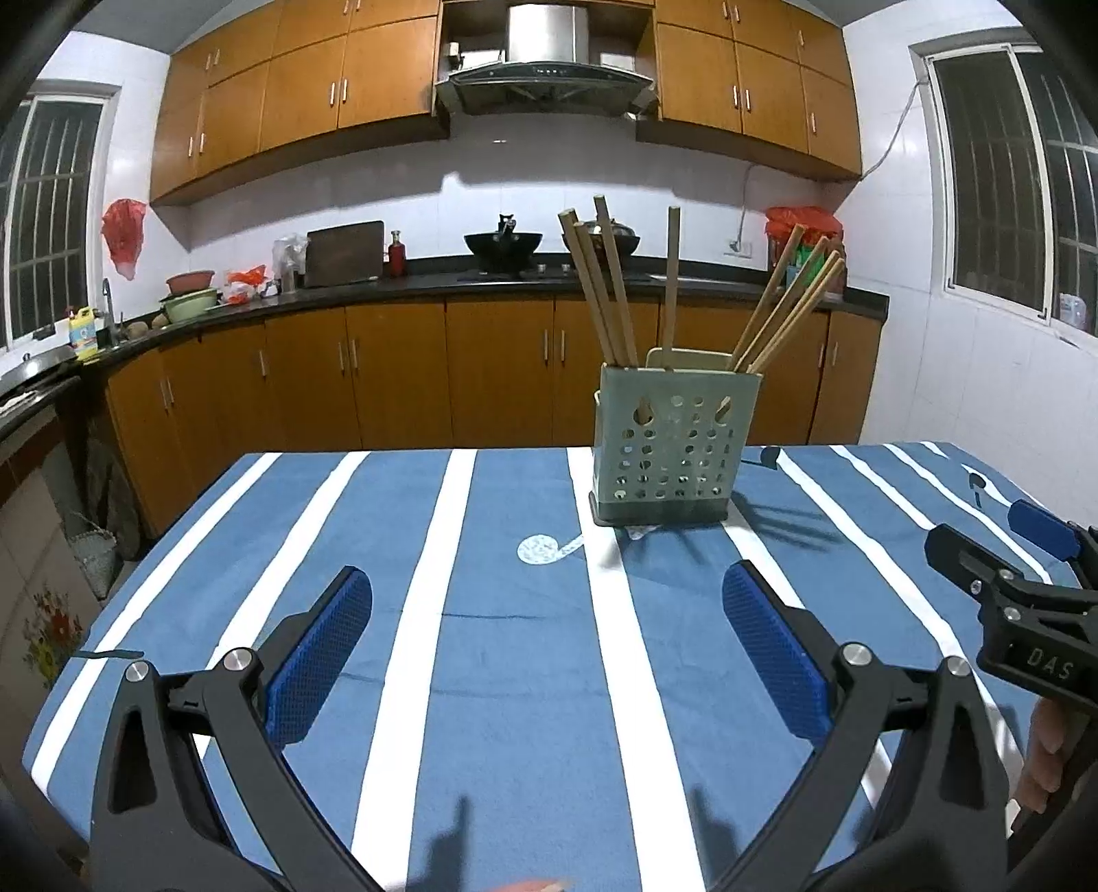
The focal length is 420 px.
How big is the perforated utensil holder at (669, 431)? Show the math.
True size ≈ 15.6 cm
Edge pixels: (671, 524), (680, 350)
Size in pixels = √((680 − 671)² + (524 − 350)²) = 174 px
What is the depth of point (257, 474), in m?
0.422
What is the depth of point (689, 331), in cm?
146.8
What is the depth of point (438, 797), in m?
0.147
